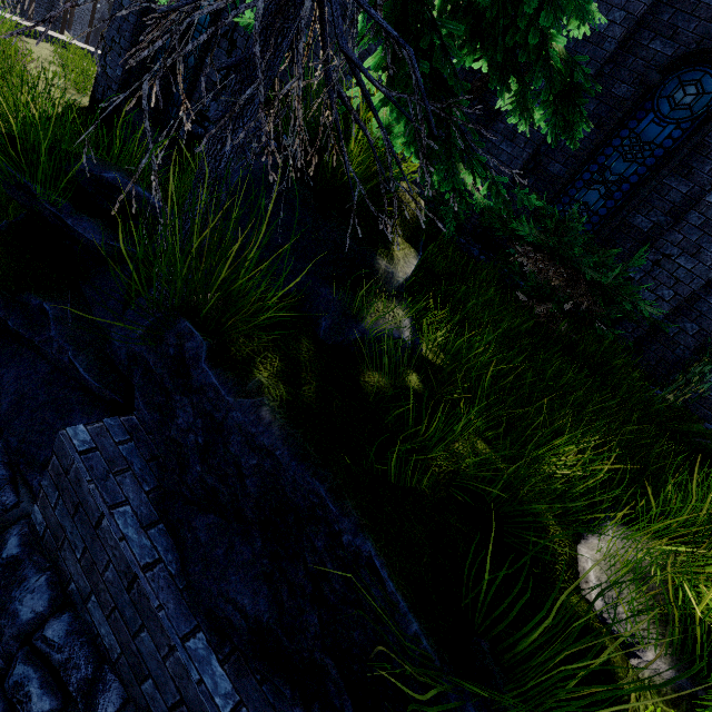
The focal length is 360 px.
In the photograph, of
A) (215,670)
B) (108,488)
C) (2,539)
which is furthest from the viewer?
(2,539)

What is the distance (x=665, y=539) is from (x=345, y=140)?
3.84 m

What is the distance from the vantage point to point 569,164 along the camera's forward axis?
692 centimetres

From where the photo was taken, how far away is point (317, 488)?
165cm

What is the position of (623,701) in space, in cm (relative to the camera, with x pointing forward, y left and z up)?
(168, -126, -163)

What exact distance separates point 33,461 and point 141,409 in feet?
5.21

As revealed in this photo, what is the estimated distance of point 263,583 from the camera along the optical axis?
1717mm

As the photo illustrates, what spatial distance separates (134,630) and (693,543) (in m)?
3.25

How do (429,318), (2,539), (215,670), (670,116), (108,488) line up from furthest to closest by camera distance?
(670,116)
(429,318)
(2,539)
(108,488)
(215,670)

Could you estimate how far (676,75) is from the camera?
6.04 m

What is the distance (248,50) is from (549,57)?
207 centimetres

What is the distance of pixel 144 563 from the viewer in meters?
1.79

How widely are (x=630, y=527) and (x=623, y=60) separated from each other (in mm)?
8129

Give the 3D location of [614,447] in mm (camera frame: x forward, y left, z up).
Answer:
(3037, -2207, -783)

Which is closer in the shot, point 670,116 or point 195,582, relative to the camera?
point 195,582

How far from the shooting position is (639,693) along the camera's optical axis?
1739 millimetres

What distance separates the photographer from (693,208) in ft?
19.6

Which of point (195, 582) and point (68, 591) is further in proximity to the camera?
point (68, 591)

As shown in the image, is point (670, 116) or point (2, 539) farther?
point (670, 116)

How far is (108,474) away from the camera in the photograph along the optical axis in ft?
6.57

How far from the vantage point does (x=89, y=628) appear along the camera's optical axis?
2.11m

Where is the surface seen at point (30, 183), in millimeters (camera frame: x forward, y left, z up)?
(3508, 3206, 1705)

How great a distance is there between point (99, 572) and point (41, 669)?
708 millimetres
